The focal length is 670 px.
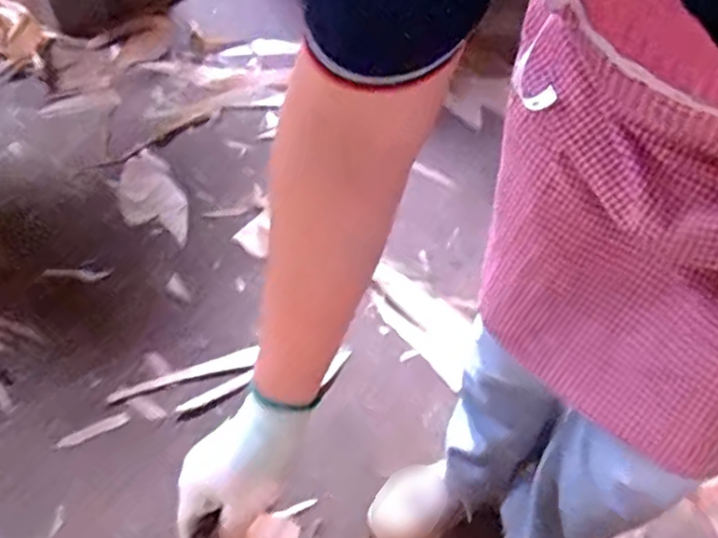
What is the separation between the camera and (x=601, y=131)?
558 mm

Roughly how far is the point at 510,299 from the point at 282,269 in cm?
31.6

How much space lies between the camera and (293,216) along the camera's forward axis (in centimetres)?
41.6

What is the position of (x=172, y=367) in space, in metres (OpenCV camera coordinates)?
(-0.333, 0.176, 1.188)

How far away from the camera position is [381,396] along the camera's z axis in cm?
118.2

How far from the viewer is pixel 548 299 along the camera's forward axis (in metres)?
0.654

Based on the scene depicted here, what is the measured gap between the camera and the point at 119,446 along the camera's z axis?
108.6cm

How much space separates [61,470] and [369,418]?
0.505 m

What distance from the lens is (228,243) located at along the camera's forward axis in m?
1.378

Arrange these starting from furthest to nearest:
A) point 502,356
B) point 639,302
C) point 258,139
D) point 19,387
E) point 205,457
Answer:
point 258,139 > point 19,387 > point 502,356 > point 639,302 > point 205,457

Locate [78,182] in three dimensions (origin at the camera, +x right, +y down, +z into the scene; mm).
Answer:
(-620, -191, 1461)

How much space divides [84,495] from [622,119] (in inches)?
36.51

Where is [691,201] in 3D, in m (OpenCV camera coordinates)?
(0.258, -0.053, 0.533)

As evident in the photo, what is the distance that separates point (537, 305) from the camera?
658 millimetres

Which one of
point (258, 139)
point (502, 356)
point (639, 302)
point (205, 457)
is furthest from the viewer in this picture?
point (258, 139)

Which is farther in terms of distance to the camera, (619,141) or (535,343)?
(535,343)

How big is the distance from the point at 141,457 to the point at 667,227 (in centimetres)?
86.8

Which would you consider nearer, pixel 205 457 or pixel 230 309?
pixel 205 457

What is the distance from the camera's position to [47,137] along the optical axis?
5.140 feet

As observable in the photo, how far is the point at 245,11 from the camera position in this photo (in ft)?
6.421

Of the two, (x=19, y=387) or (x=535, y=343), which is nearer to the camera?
(x=535, y=343)

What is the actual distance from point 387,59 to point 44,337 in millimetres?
1074

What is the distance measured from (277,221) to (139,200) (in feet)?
3.649
